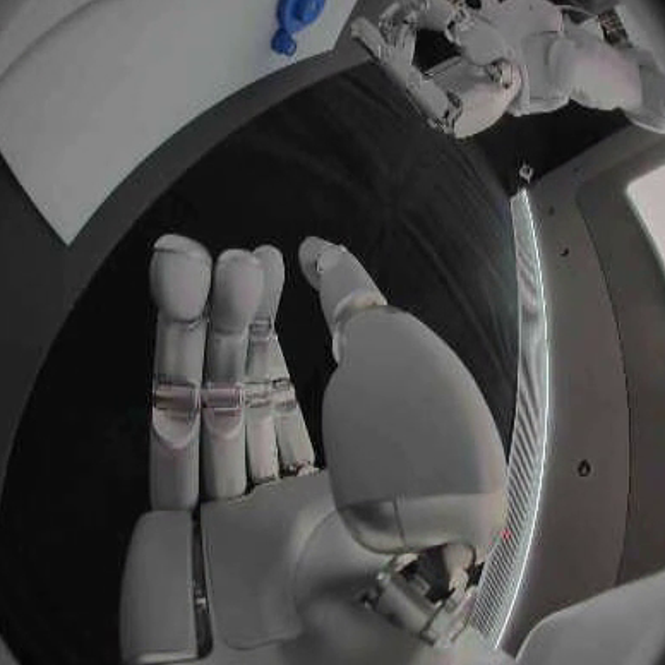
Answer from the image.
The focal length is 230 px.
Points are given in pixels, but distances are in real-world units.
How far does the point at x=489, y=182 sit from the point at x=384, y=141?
1.571 m or so.
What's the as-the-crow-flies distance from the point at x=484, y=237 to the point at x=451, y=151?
Roughly 0.577 m.
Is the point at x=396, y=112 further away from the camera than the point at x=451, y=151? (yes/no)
no
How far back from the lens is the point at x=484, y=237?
Close to 1.417 m.
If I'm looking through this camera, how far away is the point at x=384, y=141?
Approximately 1.003 m.
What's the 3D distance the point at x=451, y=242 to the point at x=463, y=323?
Best guess: 0.360 m.
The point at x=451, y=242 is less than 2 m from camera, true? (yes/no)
yes
